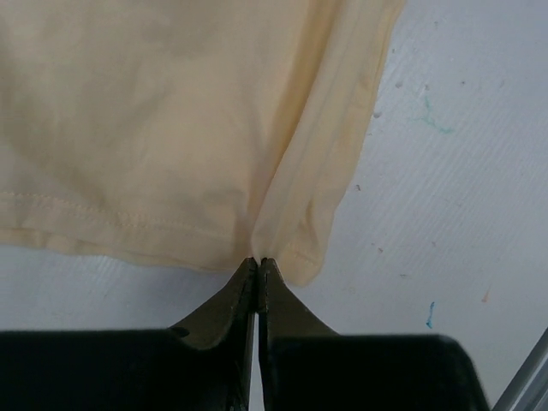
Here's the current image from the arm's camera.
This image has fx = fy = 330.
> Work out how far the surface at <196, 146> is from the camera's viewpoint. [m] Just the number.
0.146
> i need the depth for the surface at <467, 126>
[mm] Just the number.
173
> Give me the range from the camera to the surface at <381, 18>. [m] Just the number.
0.152
